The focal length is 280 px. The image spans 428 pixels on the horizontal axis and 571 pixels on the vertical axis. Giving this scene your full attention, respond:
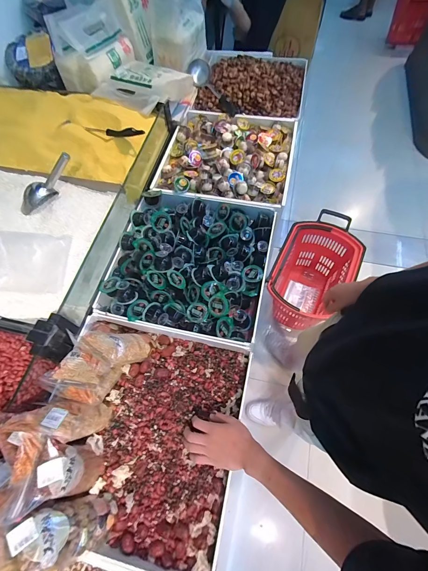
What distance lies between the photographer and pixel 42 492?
44.3cm

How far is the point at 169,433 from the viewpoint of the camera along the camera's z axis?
0.583 metres

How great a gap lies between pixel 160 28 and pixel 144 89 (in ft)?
1.059

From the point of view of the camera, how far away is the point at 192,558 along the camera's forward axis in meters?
0.495

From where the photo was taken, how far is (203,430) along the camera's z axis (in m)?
0.541

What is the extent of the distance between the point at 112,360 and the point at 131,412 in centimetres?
13.4

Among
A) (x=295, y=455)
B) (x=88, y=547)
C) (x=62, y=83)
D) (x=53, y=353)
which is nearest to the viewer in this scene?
(x=88, y=547)

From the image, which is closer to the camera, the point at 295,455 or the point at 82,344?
the point at 82,344

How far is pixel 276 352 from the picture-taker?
1.389m

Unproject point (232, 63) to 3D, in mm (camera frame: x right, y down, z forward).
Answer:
(75, -897, 1110)

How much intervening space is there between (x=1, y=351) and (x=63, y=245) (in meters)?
0.254

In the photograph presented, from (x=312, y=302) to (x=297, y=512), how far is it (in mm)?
1202

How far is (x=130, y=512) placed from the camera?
1.718ft

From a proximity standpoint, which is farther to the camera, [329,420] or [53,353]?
[53,353]

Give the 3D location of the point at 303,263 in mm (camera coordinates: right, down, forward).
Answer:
(518, -126, 1599)

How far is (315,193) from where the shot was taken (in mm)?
2166

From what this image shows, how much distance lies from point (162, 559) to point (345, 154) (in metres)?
2.618

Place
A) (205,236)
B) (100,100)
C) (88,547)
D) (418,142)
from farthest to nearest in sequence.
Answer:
1. (418,142)
2. (100,100)
3. (205,236)
4. (88,547)

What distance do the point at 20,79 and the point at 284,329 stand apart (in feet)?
5.215

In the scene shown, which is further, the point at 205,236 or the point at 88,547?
the point at 205,236

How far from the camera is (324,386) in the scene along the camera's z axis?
398 millimetres

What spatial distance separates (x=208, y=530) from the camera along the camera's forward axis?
50.7cm

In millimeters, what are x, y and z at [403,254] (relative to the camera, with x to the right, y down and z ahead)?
(1125, -185, 1637)
